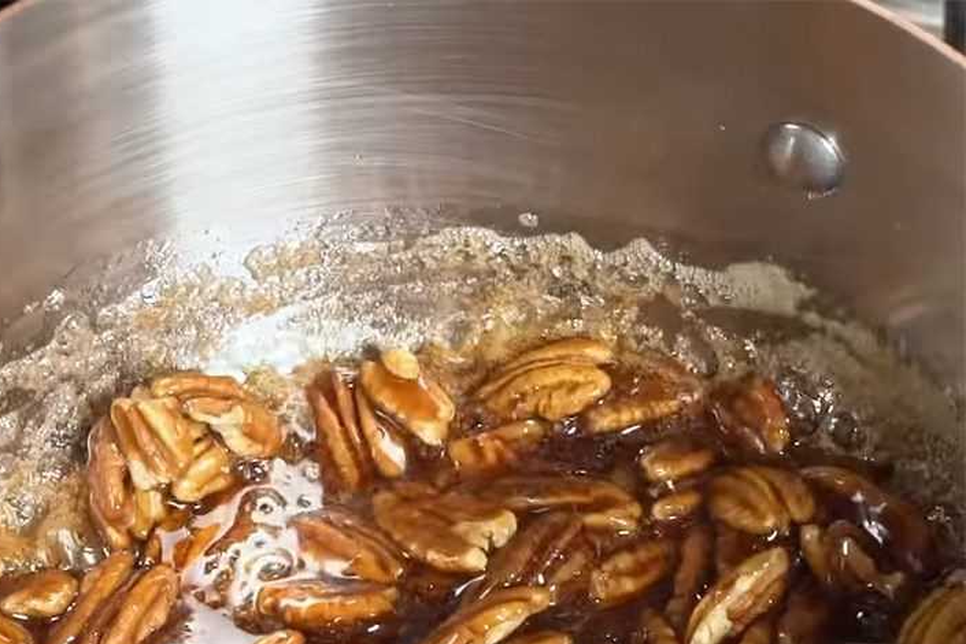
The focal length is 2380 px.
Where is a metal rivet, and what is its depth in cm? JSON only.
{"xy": [802, 158], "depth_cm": 47.9}
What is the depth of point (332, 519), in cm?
48.2
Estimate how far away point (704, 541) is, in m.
0.475
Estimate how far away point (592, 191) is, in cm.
50.3
